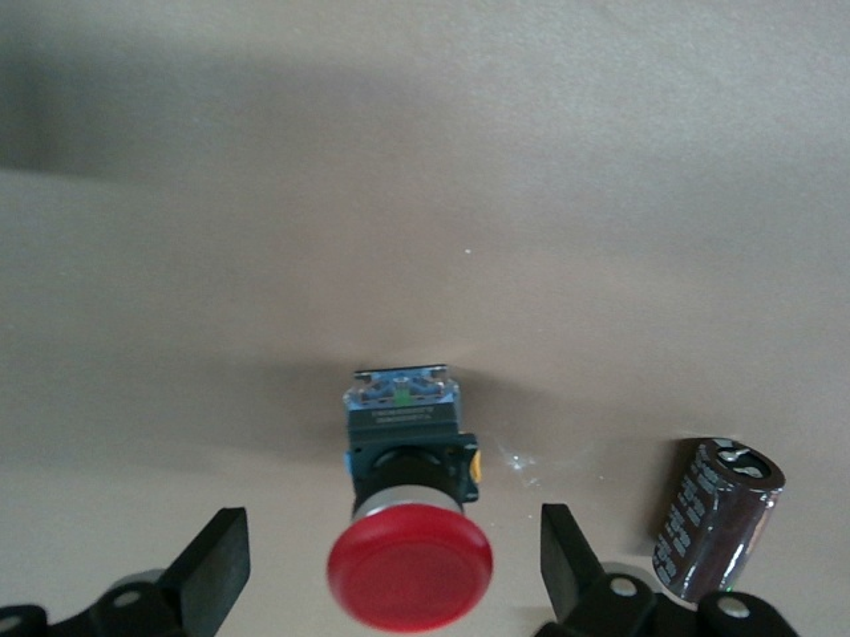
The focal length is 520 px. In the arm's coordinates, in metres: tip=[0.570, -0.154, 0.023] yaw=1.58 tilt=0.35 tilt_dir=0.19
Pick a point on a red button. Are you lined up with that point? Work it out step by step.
Red button: at (409, 564)
Spot straight below the gripper: (395, 453)
Offset right in the image ≈ 0.004 m
Offset up in the image ≈ 0.030 m, ignoring height (the point only appears below the landing spot because of the viewpoint)
Image right, in the arm's axes = (cos(yaw), sin(yaw)) = (cos(1.58), sin(1.58)) = (-0.009, 1.000)
Image up, in the arm's axes = (-sin(yaw), cos(yaw)) = (-1.000, -0.009)
Move = offset right × image right + offset up × image up = 0.004 × (-0.009, 1.000) + 0.030 × (-1.000, -0.009) = (-0.030, 0.004) m
Target = tip + move = (0.570, -0.154) + (-0.030, 0.004) = (0.540, -0.150) m
Length of the move = √((-0.030)² + 0.004²) = 0.030 m
Lined up (within 0.02 m)? 0.030 ≥ 0.02, so no
